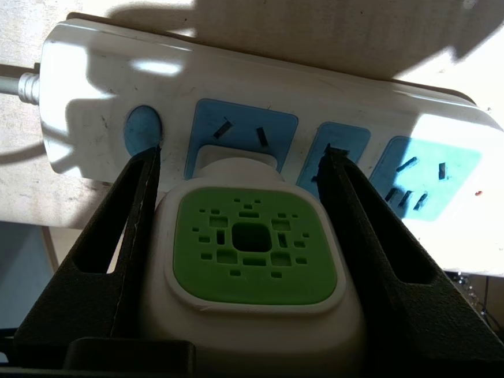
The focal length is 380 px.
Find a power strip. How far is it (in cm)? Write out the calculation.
Position in the image: (227, 98)
Endpoints: (40, 90), (486, 179)
Apparent size = √((486 − 40)² + (179 − 90)²) = 455 px
Real size ≈ 17.5 cm
Depth = focal length × real size / apparent size = 380 × 17.5 / 455 = 14.6 cm
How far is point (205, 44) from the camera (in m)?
0.149
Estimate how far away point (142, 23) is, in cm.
14.6
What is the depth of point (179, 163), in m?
0.144
